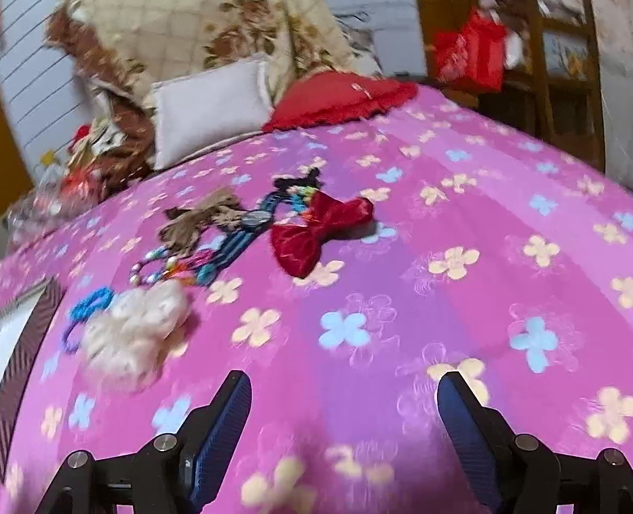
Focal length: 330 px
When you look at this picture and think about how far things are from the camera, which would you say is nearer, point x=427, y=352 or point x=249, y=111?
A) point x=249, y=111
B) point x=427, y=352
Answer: B)
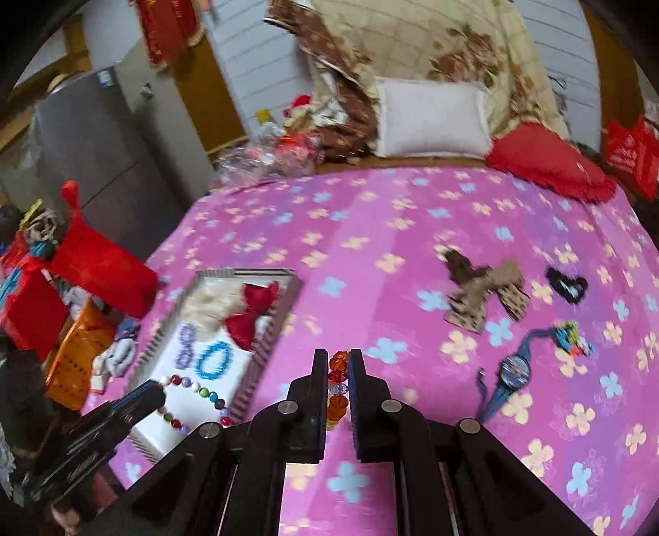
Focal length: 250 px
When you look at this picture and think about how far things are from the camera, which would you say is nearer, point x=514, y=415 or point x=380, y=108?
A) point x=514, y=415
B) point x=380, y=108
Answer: A)
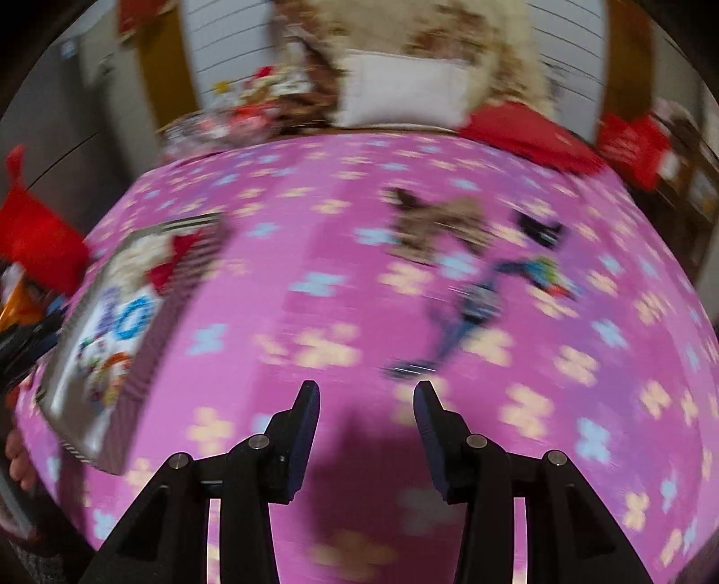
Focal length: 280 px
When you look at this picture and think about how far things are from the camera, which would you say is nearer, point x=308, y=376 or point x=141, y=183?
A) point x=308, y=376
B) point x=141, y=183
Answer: A)
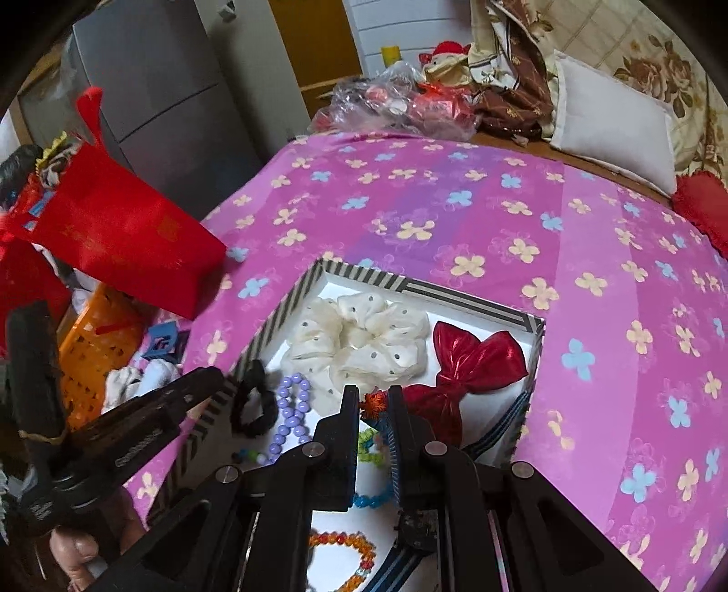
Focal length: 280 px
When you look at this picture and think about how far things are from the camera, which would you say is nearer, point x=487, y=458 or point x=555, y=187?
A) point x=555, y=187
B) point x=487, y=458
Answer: B)
